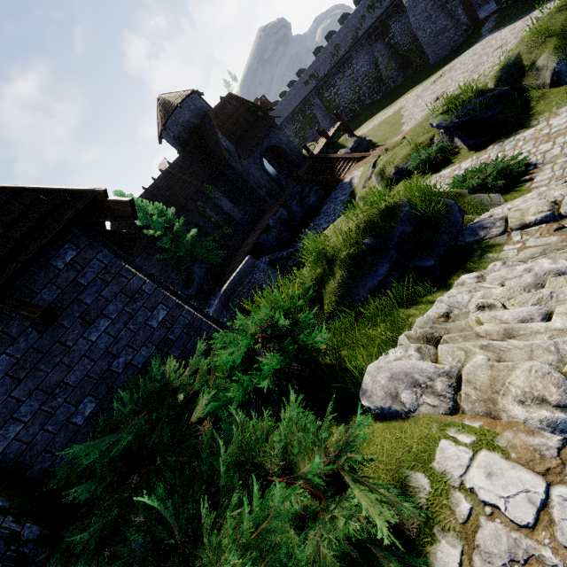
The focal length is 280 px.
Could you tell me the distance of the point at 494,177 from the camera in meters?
8.29

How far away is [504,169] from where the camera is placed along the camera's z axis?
27.2ft

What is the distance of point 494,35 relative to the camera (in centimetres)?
2433

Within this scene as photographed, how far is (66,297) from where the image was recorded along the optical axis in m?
3.95

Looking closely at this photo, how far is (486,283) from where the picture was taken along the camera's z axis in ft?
12.8

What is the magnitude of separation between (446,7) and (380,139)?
16.0 m

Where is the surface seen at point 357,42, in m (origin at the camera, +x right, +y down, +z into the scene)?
(9.88, -32.25, 37.88)

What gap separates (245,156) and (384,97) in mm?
26164

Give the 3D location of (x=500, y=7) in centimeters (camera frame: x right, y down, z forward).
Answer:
(2130, -2703, 2777)

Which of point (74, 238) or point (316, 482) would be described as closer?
point (316, 482)

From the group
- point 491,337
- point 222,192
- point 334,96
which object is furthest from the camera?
point 334,96

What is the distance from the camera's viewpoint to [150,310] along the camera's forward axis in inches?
176

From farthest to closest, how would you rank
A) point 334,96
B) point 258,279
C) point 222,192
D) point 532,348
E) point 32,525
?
1. point 334,96
2. point 222,192
3. point 258,279
4. point 32,525
5. point 532,348

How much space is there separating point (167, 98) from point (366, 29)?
2775cm

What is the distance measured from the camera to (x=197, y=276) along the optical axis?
21719mm

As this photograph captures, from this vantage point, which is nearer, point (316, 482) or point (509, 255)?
point (316, 482)

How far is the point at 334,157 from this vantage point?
24953mm

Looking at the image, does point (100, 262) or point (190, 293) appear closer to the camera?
point (100, 262)

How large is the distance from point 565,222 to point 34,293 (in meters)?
7.86

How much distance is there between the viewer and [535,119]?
9570 mm

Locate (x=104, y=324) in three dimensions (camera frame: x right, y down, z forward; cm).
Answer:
(-262, 60, 416)

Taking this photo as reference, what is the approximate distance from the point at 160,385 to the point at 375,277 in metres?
4.21

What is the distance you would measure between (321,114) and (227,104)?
2935 cm
